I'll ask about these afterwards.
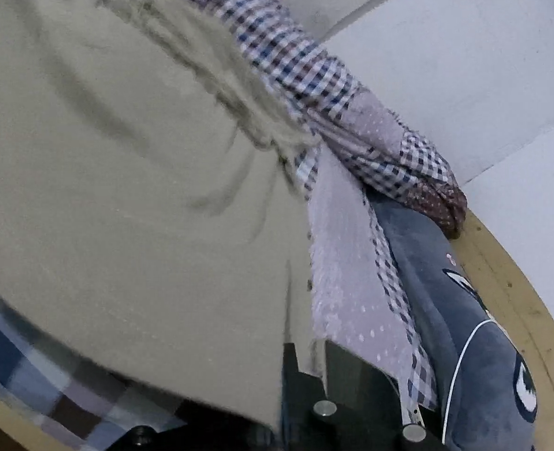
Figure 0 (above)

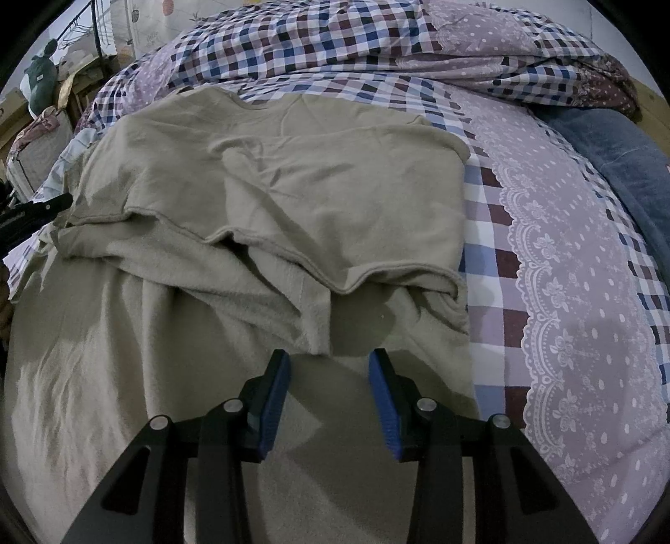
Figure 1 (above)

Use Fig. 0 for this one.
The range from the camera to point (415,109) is 1250 millimetres.
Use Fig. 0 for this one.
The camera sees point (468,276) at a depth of 877 millimetres.
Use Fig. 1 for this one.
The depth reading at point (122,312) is 126 millimetres.
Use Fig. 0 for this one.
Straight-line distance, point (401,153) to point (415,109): 531 millimetres.
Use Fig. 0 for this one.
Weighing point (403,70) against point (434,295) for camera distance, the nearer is point (434,295).
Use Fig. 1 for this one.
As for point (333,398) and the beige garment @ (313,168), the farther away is the beige garment @ (313,168).
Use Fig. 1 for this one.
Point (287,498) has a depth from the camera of 83 millimetres.
